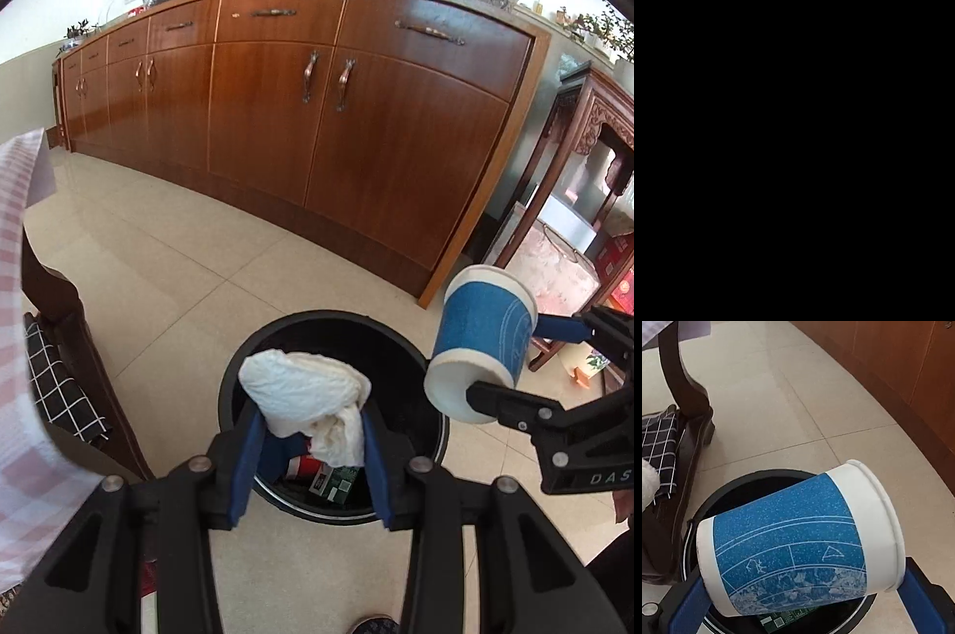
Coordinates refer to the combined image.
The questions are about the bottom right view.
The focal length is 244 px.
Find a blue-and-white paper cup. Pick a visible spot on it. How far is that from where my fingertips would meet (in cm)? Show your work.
Where the fingertips would meet: at (808, 559), depth ≈ 12.9 cm
Blue-and-white paper cup: at (800, 540), depth ≈ 9.4 cm
Forward = object depth − fingertip depth = 9.4 − 12.9 = -3.5 cm
Right of the fingertips ≈ -0.3 cm
Down from the fingertips ≈ -1.8 cm
Straight-line distance = √(forward² + right² + down²) = √((-3.5)² + (-0.3)² + (-1.8)²) = 3.9 cm
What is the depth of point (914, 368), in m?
0.594
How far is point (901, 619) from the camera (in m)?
0.438
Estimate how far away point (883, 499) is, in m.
0.097
